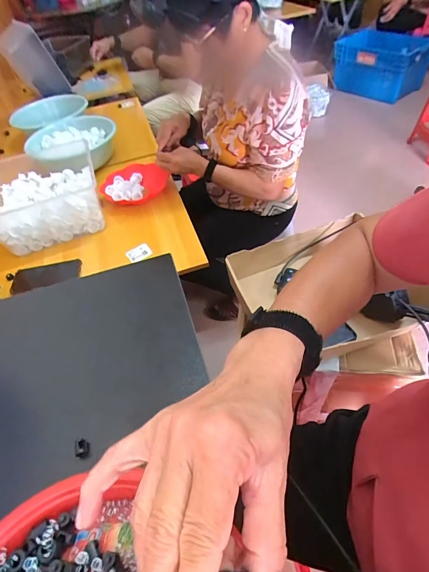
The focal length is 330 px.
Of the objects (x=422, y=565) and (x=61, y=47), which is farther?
(x=61, y=47)

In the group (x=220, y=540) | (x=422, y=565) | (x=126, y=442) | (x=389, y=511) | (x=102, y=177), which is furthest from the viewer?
(x=102, y=177)

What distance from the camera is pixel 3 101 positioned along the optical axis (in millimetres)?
1515

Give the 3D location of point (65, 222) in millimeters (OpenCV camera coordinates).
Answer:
(-385, -164, 861)

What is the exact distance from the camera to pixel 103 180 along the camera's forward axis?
3.364 feet

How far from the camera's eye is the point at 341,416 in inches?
19.60

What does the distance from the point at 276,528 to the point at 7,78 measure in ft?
7.551

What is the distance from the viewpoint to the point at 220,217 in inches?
43.85

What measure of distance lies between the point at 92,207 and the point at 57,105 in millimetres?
779

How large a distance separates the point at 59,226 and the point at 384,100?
7.972ft

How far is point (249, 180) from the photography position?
2.934 feet

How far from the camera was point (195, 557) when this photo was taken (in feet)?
0.475

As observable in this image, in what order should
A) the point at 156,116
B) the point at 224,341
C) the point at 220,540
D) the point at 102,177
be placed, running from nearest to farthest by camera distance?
the point at 220,540, the point at 102,177, the point at 224,341, the point at 156,116

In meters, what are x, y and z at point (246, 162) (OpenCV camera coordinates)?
(0.089, -0.339, 0.919)

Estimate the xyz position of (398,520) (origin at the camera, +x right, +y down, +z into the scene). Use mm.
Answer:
(158, 201, 287)

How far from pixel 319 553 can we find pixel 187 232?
2.267 feet

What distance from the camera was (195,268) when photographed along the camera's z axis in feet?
2.602

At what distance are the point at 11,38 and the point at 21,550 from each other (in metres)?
1.918

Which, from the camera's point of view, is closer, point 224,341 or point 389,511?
point 389,511

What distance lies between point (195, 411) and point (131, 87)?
6.814 ft

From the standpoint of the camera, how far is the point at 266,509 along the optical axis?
16.6 cm

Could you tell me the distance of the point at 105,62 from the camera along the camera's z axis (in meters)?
1.910

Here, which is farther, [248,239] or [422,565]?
[248,239]
